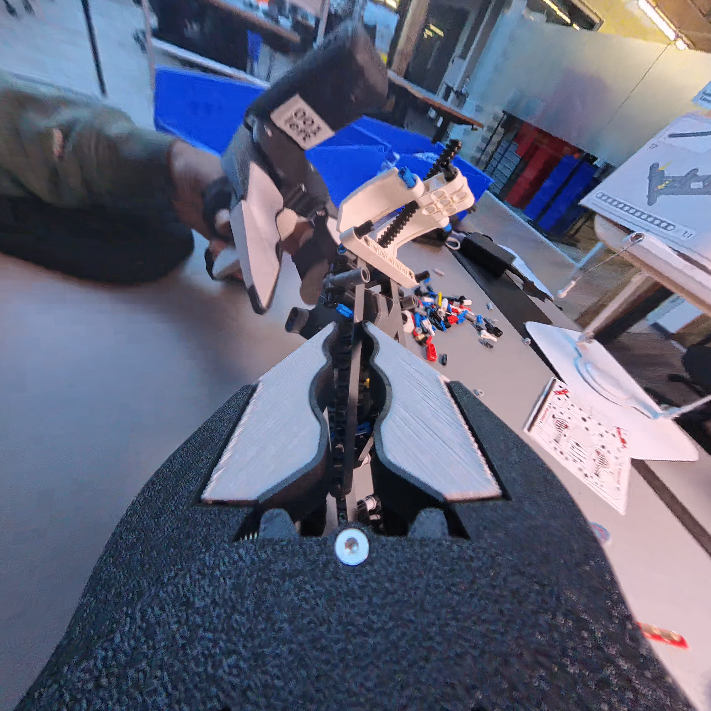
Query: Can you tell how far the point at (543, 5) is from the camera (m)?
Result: 3.92 meters
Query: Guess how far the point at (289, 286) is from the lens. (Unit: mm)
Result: 338 millimeters
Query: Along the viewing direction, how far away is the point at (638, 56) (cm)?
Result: 303 centimeters
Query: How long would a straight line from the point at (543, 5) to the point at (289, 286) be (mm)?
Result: 6305 millimeters
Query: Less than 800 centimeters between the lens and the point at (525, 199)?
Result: yes
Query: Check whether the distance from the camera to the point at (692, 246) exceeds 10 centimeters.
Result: yes
